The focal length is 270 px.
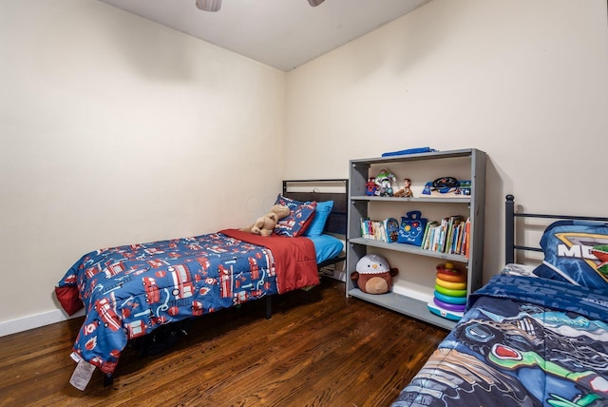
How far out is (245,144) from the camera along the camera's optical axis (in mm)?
3252

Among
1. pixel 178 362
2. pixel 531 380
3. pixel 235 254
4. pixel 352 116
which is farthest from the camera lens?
pixel 352 116

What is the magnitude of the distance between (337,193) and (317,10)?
1.70 m

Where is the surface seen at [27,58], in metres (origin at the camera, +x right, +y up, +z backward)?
(-2.01, 1.05, -1.98)

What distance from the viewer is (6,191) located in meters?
1.93

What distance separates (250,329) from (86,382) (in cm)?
96

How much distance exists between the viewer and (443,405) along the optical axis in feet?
1.98

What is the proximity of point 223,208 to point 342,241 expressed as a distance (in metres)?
1.37

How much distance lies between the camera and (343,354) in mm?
1705

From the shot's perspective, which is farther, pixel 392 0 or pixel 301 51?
pixel 301 51

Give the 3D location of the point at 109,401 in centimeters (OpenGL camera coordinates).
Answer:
(-95, -97, -133)

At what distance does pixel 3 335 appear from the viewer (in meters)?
1.92

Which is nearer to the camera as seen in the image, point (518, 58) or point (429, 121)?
point (518, 58)

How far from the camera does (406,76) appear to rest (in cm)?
246

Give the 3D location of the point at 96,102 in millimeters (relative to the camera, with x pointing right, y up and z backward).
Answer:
(-1716, 837, -2258)

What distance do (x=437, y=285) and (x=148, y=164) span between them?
2700 mm

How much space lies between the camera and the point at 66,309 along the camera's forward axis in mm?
2088

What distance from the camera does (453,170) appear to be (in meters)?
2.19

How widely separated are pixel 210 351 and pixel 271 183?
217 cm

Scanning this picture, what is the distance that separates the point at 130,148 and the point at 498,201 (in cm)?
302

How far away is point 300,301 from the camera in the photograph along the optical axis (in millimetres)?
2518

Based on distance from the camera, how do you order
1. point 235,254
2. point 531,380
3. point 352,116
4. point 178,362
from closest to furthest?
point 531,380 → point 178,362 → point 235,254 → point 352,116

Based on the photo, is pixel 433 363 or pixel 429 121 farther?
pixel 429 121
